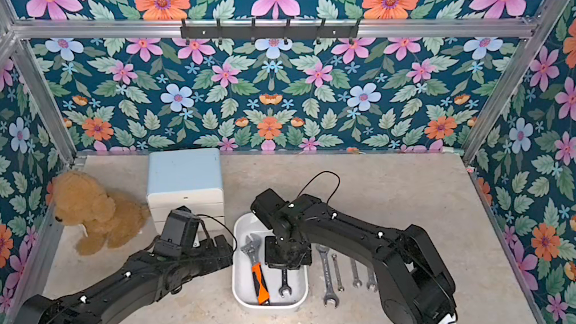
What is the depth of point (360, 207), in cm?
111.8
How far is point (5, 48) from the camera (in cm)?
93.6
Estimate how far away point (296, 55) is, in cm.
102.9
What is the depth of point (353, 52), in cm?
102.7
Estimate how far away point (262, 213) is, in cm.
85.4
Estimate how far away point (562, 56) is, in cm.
91.3
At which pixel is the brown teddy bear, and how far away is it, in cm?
(105, 217), 92.1 cm
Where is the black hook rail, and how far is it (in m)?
(220, 32), 0.937 m
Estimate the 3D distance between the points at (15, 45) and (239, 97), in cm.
54.1
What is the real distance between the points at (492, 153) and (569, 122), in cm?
27.8
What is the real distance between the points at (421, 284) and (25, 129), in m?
0.978
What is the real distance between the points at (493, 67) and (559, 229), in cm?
42.1
